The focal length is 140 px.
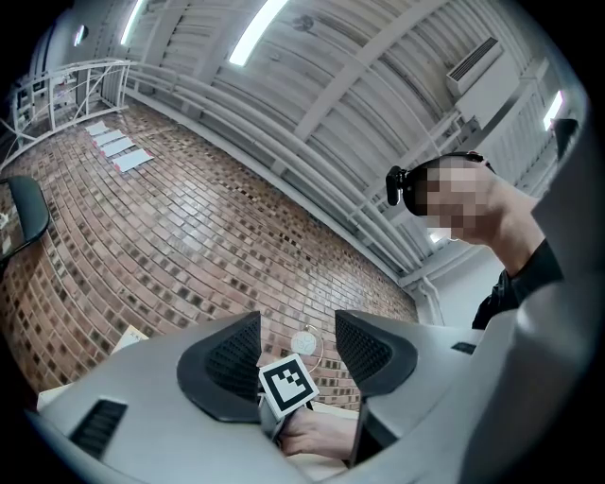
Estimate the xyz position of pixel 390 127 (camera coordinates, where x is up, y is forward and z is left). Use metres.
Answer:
(1.346, 1.272, -1.133)

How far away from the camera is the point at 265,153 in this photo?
178.4cm

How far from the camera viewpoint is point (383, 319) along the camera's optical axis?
80mm

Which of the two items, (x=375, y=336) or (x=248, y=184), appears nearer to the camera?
(x=375, y=336)

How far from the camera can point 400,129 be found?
1.255 m

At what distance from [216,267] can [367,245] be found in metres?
2.103

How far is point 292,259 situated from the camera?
3.552 ft

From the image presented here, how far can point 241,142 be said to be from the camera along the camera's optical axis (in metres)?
1.737

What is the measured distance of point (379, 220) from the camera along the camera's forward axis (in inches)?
68.87

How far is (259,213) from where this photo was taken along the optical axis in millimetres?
1148

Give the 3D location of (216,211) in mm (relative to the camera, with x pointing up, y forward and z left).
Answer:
(188, 903, 561)

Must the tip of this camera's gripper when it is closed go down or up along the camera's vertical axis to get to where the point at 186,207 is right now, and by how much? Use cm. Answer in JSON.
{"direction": "up", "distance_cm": 25.3}

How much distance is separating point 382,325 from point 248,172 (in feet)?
5.268

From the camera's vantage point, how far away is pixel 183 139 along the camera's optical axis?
105.7cm

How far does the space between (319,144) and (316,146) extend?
0.201ft

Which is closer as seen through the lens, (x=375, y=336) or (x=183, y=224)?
(x=375, y=336)

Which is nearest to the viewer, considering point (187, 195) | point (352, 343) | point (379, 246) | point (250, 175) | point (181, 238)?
point (352, 343)

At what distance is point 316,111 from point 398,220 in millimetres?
1790

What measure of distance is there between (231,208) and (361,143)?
1699mm

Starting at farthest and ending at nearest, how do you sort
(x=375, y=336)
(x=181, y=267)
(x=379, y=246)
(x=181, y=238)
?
(x=379, y=246) → (x=181, y=238) → (x=181, y=267) → (x=375, y=336)

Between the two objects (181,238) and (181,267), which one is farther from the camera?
(181,238)

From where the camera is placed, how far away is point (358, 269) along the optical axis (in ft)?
5.261

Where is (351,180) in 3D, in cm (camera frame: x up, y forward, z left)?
(81.4, 183.4, -75.4)

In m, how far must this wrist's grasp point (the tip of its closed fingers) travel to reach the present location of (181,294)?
0.728

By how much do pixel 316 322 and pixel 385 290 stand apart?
1431 mm

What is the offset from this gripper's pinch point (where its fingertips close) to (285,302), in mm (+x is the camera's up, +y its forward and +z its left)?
(-351, 733, 83)

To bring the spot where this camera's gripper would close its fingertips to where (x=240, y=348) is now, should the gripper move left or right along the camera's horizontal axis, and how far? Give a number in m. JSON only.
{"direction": "left", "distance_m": 0.046}
